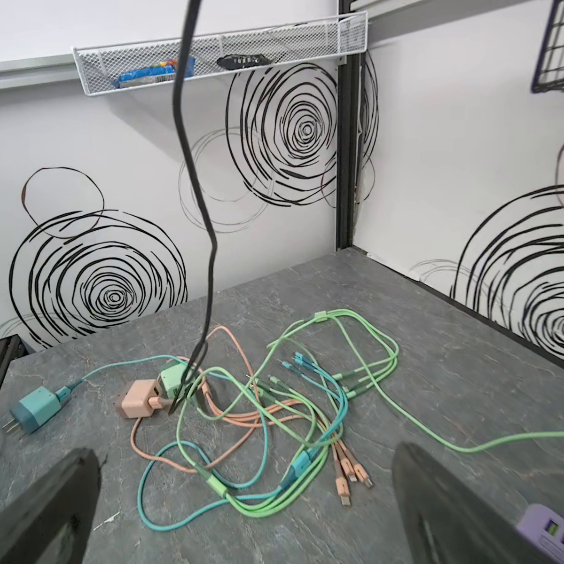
Q: Which side of the purple power strip, left or right, should a spoon go if it must sit between the purple power strip and the teal plug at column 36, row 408 in the picture?
A: left
Q: If you trim the photo inward from its left edge, which gets cut off first, the purple power strip or the teal plug?
A: the teal plug
Q: With y pointing up, when moving the mouse from the purple power strip to the teal plug, is the vertical offset positive or negative?
A: positive
Q: If a radar at the camera scanned the scene, which of the teal plug or the purple power strip would give the shorter echo delay?
A: the purple power strip
